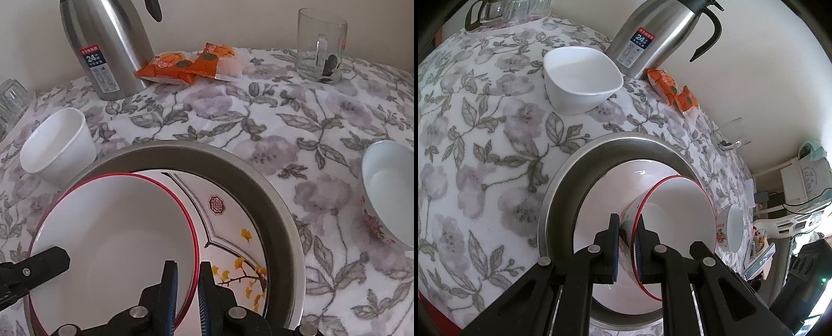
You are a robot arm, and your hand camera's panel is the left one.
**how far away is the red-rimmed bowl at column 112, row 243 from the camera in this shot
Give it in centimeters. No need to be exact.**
Close to 16 centimeters.

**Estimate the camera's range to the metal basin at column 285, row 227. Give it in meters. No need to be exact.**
0.14 meters.

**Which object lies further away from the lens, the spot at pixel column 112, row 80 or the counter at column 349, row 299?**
The spot at pixel column 112, row 80 is further away.

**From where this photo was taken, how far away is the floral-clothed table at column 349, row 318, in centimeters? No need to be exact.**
Around 14 centimeters.

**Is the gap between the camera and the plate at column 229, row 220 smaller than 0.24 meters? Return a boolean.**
true

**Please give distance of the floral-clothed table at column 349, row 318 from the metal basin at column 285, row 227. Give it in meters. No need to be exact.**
Estimated: 0.12 meters.

